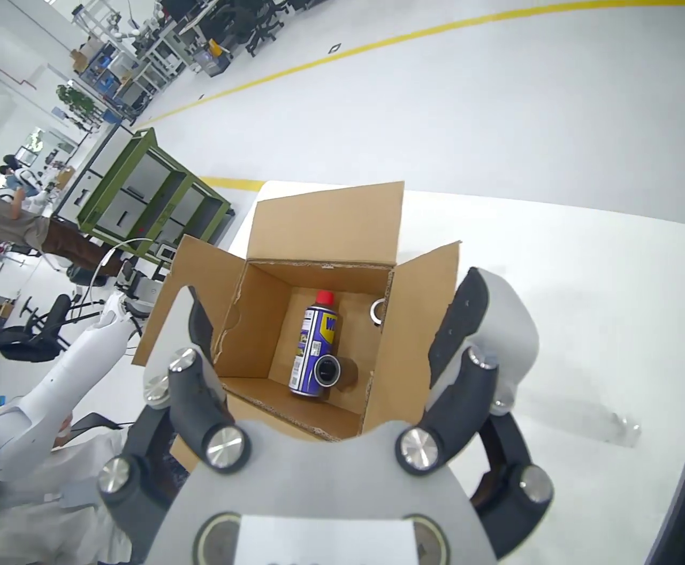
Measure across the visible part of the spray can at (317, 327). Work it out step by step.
Physical span ~ 19.6 cm
Endpoints: (303, 395), (326, 291)
Span in pixels = sqrt((326 - 303)**2 + (395 - 291)**2) = 107 px
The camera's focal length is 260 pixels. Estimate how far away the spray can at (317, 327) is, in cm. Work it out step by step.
Distance = focal length * physical span / span in pixels = 260 * 19.6 / 107 = 47.6 cm
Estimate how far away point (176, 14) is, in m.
3.200
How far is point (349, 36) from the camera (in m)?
2.379
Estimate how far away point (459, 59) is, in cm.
152.8
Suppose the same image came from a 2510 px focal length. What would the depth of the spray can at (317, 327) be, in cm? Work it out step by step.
Distance = focal length * physical span / span in pixels = 2510 * 19.6 / 107 = 459.8 cm
